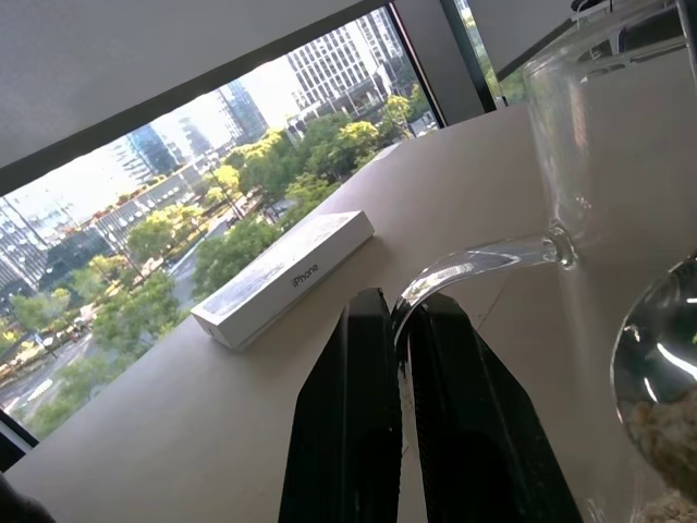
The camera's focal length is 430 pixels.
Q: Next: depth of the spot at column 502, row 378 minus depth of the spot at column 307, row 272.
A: -0.366m
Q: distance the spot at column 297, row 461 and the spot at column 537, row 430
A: 0.035m
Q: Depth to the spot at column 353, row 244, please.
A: 0.460m
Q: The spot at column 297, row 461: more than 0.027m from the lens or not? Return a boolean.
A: true
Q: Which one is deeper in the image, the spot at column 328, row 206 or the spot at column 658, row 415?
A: the spot at column 328, row 206
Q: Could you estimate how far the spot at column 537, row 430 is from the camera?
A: 0.063m
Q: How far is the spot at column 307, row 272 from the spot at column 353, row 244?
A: 0.059m
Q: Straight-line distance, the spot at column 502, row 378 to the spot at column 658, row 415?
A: 0.077m
